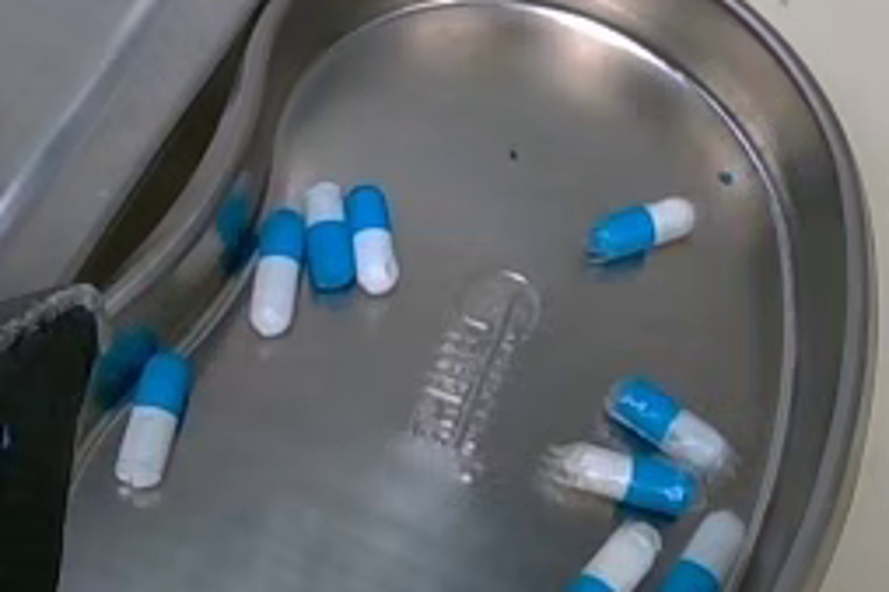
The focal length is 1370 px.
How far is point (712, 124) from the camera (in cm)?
25.0
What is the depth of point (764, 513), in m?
0.207
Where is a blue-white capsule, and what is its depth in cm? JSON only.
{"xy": [166, 383], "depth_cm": 21.2}
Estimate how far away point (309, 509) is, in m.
0.209
